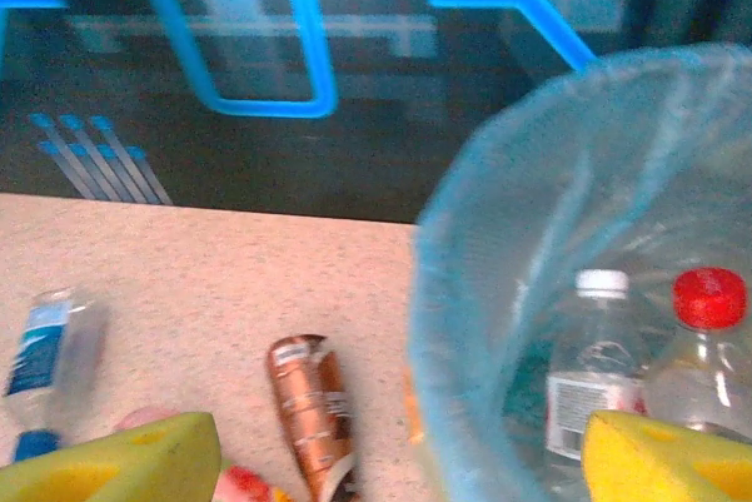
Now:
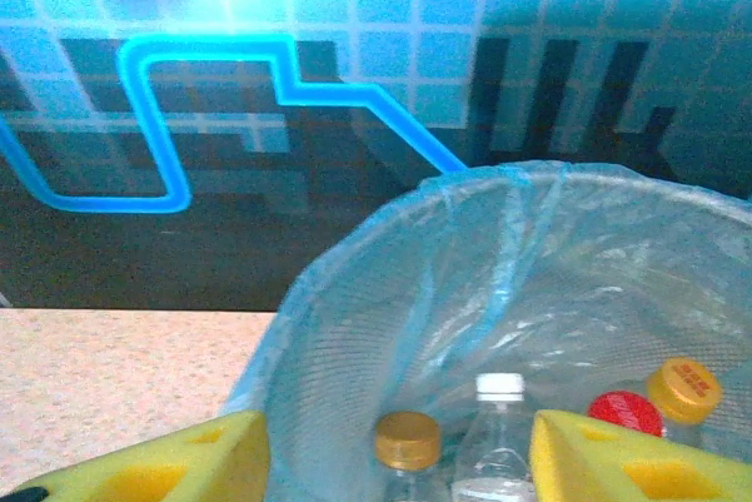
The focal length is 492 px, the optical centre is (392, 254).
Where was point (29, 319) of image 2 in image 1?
[186, 216]
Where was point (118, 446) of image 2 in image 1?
[261, 325]
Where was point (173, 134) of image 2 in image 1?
[328, 37]
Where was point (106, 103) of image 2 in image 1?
[272, 6]
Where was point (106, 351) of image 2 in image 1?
[249, 246]
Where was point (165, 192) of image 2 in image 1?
[314, 96]
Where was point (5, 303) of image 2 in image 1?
[166, 201]
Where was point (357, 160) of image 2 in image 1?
[498, 66]
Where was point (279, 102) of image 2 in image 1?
[432, 3]
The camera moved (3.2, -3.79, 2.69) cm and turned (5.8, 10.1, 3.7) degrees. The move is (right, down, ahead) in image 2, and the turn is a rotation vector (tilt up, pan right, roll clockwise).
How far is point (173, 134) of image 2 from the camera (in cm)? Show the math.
Match in image 1: (328, 37)
Lens distortion: small
Corrected for the turn = (328, 37) rotated by (-5.8, -10.1, -3.7) degrees = (228, 94)
Shift in x = 228 − 173 = 55 px
Pixels from centre = 228 − 392 = -164 px
Depth = (focal length × move right − pixels from centre × move ahead) / shift = (492 × 3.2 − (-164) × 2.69) / 55 = (1574.4 − (-441.16)) / 55 = 2015.56 / 55 = 36.6 cm
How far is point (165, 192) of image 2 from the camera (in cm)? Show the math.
Match in image 1: (314, 96)
Lens distortion: small
Corrected for the turn = (314, 96) rotated by (-5.8, -10.1, -3.7) degrees = (216, 152)
Shift in x = 216 − 165 = 51 px
Pixels from centre = 216 − 392 = -176 px
Depth = (focal length × move right − pixels from centre × move ahead) / shift = (492 × 3.2 − (-176) × 2.69) / 51 = (1574.4 − (-473.44)) / 51 = 2047.84 / 51 = 40.2 cm
